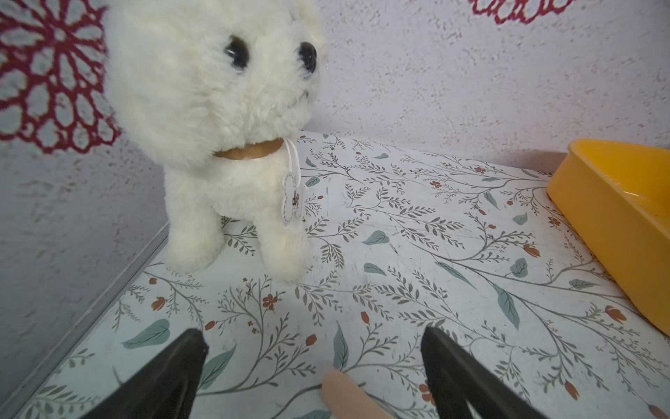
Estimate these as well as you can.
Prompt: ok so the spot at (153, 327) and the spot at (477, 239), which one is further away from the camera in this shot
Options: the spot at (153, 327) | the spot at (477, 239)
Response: the spot at (477, 239)

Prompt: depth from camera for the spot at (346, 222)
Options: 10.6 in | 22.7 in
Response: 10.6 in

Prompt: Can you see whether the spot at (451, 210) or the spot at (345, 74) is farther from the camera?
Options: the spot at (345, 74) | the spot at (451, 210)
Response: the spot at (345, 74)

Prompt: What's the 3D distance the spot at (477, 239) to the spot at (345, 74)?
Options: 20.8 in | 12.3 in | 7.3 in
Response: 12.3 in

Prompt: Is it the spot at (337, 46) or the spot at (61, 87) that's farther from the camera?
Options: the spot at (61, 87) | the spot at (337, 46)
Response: the spot at (337, 46)

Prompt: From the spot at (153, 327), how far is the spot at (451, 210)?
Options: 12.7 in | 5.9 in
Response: 12.7 in

